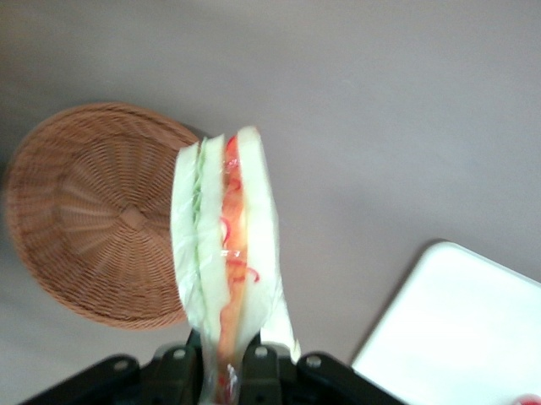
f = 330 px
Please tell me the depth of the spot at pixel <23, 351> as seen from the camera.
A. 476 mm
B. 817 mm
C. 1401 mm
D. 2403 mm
A
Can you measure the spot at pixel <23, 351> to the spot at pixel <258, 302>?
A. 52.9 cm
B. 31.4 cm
A
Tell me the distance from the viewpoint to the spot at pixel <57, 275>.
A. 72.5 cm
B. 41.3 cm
B
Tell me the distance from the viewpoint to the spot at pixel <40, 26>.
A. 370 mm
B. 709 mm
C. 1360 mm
A
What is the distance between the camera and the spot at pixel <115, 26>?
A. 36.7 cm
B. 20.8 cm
A
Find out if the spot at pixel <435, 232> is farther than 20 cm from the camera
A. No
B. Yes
B
